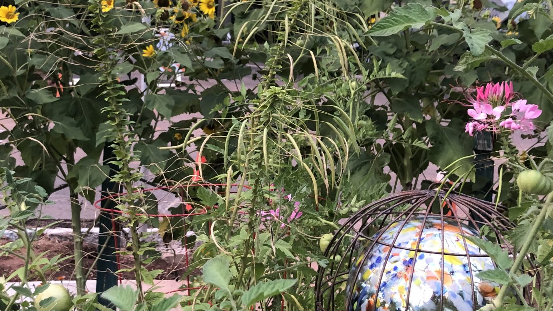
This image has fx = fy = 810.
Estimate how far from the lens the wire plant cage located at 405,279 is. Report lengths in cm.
125.2 centimeters
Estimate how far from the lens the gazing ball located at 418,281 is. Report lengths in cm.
124.4 centimeters
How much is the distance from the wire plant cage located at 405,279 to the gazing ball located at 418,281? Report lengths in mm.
20 millimeters
